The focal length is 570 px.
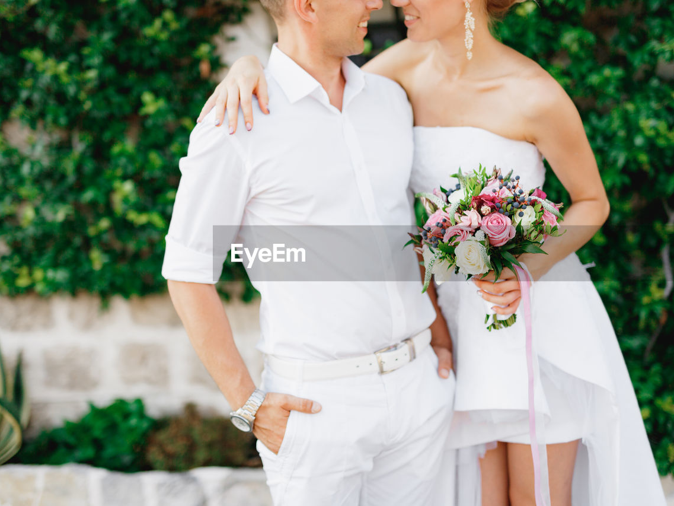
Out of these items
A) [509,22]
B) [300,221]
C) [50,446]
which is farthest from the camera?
[50,446]

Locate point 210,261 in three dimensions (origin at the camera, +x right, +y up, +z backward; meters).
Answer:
(-0.40, -0.03, -1.80)

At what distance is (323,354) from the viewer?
72.5 inches

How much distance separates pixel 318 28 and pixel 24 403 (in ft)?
9.88

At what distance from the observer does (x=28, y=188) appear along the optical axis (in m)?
3.38

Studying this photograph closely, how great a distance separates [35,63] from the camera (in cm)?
326

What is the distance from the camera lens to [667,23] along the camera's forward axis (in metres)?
2.83

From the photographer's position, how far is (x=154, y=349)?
3.64 m

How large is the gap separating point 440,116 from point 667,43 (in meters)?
1.45

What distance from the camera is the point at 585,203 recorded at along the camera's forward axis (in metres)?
2.09

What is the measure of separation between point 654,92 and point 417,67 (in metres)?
1.40

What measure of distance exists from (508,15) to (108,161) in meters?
2.45

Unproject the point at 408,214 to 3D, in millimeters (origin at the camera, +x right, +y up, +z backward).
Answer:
(256, 138, -2028)

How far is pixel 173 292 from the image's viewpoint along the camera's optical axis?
72.1 inches

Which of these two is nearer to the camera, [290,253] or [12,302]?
[290,253]

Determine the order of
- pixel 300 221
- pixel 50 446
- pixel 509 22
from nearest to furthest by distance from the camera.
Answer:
pixel 300 221, pixel 509 22, pixel 50 446

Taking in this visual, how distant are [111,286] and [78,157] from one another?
2.63 ft

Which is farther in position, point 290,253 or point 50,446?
point 50,446

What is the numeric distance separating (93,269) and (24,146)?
88 centimetres

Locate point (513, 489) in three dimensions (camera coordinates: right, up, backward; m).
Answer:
(0.68, -0.91, -2.18)

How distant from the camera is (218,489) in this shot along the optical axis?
10.0ft

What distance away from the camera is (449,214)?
1.71m

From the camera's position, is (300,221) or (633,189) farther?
(633,189)
